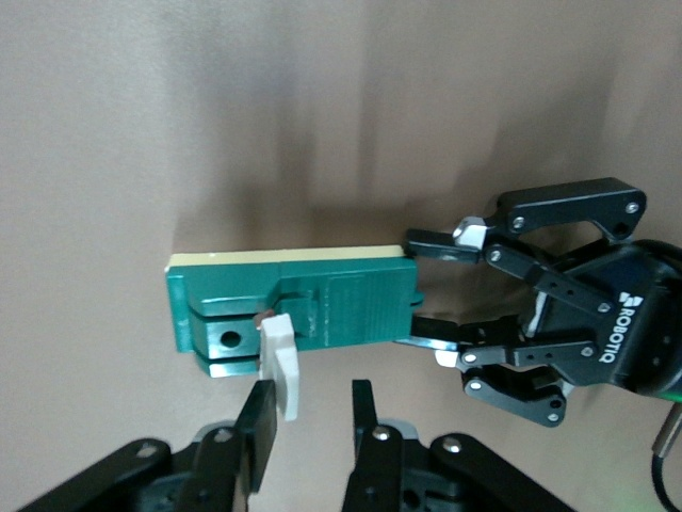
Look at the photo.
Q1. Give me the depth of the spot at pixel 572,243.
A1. Around 24.8 centimeters.

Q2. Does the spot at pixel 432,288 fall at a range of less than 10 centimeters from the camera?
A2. Nope.

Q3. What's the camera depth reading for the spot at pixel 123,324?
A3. Around 21.3 centimeters.

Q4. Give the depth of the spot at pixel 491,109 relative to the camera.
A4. Around 20.5 centimeters.

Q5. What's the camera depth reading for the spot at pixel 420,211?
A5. Around 22.0 centimeters.

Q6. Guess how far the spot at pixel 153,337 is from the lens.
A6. Around 22.0 centimeters.

